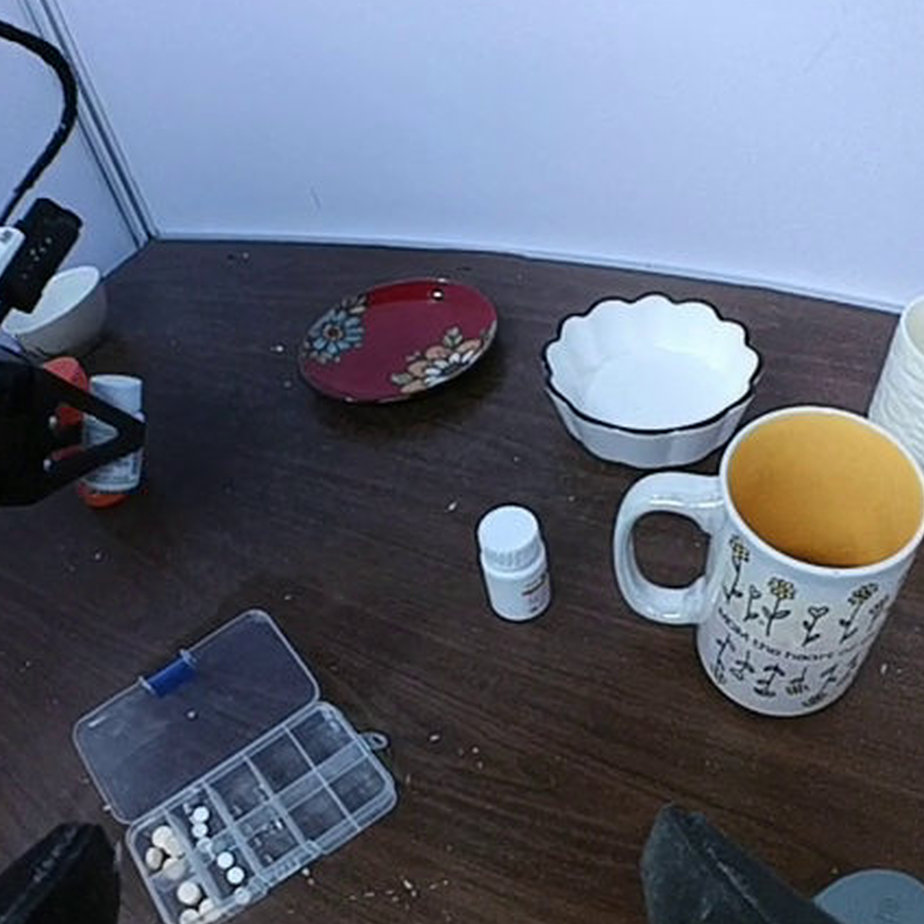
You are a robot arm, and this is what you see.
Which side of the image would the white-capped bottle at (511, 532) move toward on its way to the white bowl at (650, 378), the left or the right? right
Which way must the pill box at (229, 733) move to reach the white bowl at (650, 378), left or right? right
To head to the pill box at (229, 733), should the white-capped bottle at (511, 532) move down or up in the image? down
